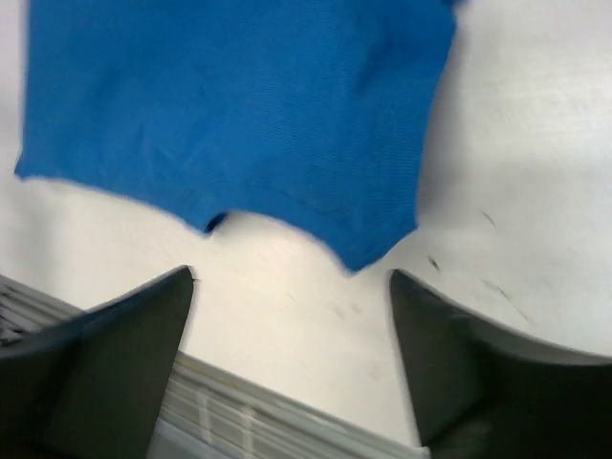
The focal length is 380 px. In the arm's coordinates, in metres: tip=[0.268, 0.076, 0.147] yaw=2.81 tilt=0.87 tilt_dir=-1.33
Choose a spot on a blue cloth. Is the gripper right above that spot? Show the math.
Blue cloth: at (198, 109)
Where the gripper would land: (392, 234)
Error right in the image ≈ -0.178 m
Error up in the image ≈ 0.090 m
Image right, in the arm's axes = (cos(yaw), sin(yaw)) = (cos(2.81), sin(2.81)) = (-0.946, 0.326)
Image up, in the arm's axes = (-sin(yaw), cos(yaw)) = (-0.326, -0.946)
Move = error right × image right + error up × image up = -0.178 × (-0.946, 0.326) + 0.090 × (-0.326, -0.946) = (0.139, -0.143) m
Goal = tip + move = (0.268, 0.076) + (0.139, -0.143) = (0.407, -0.067) m
Length of the move = √(0.139² + (-0.143)²) = 0.199 m
Lined up (within 0.02 m)? 0.199 ≥ 0.02, so no
